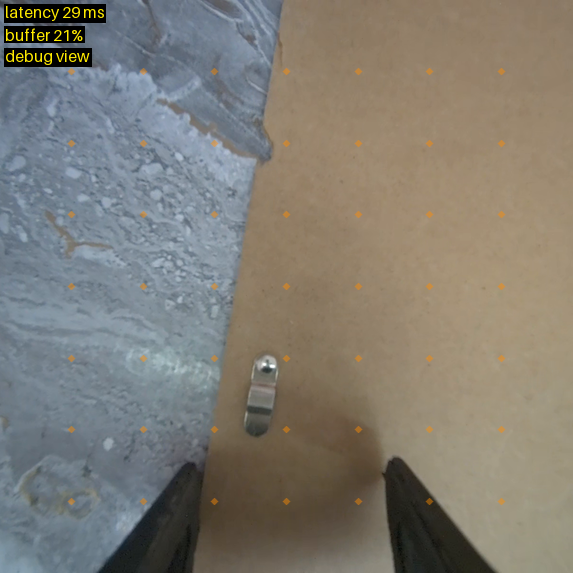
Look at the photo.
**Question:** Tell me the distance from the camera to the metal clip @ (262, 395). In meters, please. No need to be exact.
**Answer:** approximately 0.10 metres

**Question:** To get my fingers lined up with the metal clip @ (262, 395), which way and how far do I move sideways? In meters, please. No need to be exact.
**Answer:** left 0.01 metres

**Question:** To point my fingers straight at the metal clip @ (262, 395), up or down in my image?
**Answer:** up

